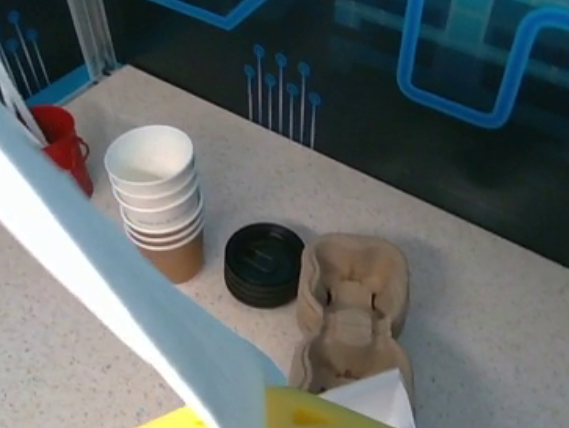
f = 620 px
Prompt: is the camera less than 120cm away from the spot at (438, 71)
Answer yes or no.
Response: Yes

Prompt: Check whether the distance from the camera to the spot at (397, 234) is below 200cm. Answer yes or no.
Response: Yes

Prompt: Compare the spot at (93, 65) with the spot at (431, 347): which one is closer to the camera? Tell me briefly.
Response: Looks like the spot at (431, 347).

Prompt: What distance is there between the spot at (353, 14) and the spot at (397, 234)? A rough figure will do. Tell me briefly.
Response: They're about 27cm apart.

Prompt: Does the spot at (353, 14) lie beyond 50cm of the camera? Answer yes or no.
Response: Yes

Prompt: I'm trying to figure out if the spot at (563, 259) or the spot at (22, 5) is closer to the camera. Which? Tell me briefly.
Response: Pretty sure it's the spot at (563, 259).

